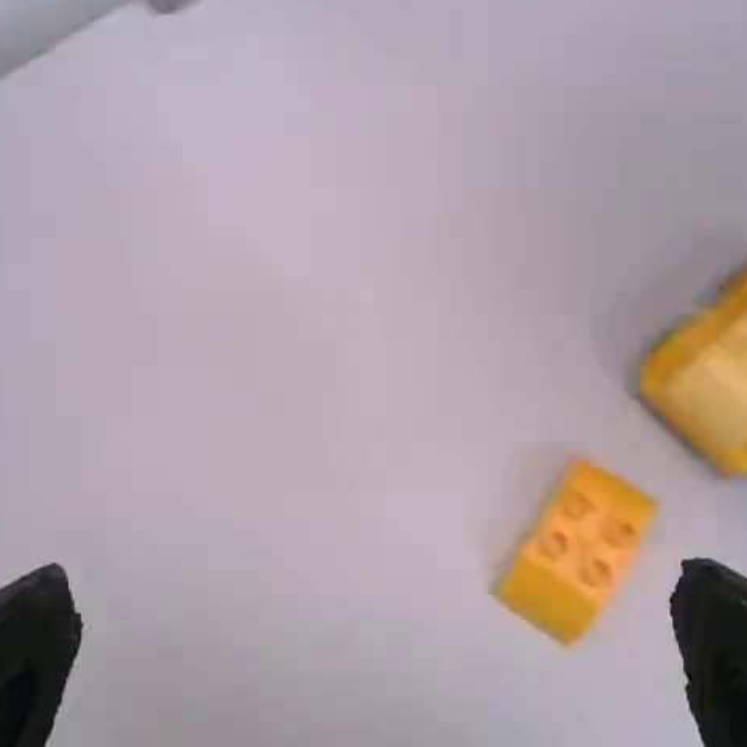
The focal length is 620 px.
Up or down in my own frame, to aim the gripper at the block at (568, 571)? Move down.
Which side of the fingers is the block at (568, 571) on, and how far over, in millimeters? 64 mm right, roughly.
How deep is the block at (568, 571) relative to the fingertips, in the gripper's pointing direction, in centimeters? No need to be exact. Around 9 cm forward.
